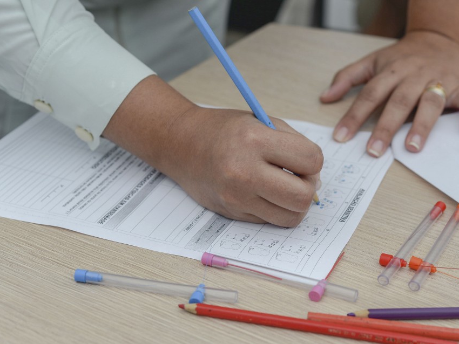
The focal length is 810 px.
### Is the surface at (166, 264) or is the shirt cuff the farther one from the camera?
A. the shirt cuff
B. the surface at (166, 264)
A.

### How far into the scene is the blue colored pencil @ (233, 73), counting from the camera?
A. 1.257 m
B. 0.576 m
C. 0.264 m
B.

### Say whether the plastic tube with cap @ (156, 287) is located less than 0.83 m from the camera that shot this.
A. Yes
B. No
A.

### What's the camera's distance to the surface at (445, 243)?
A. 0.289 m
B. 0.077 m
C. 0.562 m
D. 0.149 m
C.

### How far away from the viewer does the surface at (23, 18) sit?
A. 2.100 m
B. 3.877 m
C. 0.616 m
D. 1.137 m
C.

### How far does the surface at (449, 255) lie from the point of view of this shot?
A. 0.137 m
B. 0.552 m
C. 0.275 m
B.

